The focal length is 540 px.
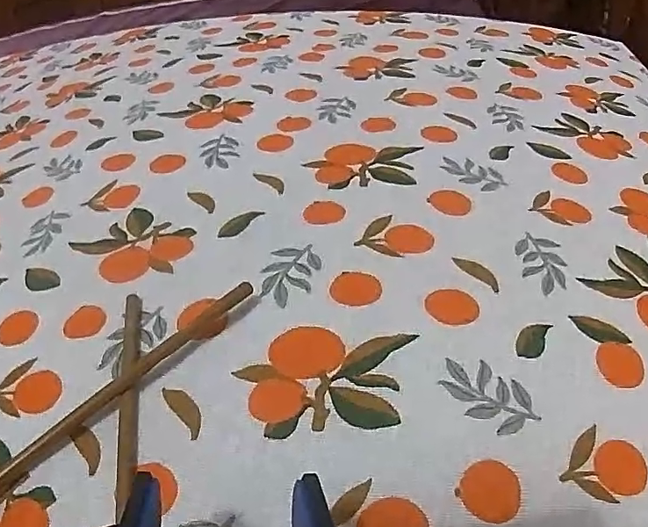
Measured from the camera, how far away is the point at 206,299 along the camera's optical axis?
0.715ft

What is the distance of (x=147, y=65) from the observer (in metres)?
0.439

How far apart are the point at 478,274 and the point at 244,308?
9.9 centimetres

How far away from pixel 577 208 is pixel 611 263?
0.040 m

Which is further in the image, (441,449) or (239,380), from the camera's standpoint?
(239,380)

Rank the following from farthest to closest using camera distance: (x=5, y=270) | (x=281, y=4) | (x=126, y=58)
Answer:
1. (x=281, y=4)
2. (x=126, y=58)
3. (x=5, y=270)

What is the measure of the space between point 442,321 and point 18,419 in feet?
0.551

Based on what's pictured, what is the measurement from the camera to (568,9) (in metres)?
0.527

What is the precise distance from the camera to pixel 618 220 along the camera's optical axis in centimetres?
25.0

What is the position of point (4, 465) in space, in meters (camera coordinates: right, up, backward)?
(-0.115, -0.071, -0.161)

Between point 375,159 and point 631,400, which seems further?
point 375,159

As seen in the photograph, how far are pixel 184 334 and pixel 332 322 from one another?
5.7cm

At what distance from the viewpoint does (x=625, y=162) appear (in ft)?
0.959

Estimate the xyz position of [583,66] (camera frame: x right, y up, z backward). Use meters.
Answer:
(0.227, 0.175, -0.407)

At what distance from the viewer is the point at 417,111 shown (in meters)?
0.333

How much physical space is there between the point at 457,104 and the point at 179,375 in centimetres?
25.4

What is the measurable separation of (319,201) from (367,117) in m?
0.095

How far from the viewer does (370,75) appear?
38.1 cm

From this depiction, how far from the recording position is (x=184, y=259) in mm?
238

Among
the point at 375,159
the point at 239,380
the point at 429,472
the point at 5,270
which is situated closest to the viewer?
the point at 429,472

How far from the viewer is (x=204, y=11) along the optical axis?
95.5 cm

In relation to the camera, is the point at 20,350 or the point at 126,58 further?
the point at 126,58

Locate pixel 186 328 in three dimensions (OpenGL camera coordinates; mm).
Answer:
(-53, -25, -203)
